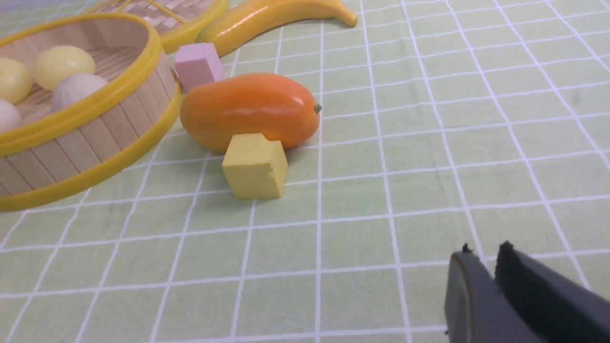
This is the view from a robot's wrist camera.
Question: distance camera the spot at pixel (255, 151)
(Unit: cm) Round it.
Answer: approx. 32 cm

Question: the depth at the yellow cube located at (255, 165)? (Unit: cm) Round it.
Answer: approx. 31 cm

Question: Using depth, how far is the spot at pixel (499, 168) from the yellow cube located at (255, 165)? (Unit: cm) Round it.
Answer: approx. 17 cm

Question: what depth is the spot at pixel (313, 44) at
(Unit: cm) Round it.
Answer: approx. 49 cm

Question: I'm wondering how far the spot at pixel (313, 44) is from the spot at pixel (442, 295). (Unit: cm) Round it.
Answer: approx. 33 cm

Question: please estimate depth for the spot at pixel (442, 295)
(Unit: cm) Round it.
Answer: approx. 25 cm

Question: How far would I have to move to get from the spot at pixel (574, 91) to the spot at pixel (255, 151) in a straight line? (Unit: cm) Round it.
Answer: approx. 26 cm

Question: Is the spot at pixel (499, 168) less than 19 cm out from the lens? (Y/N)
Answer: N

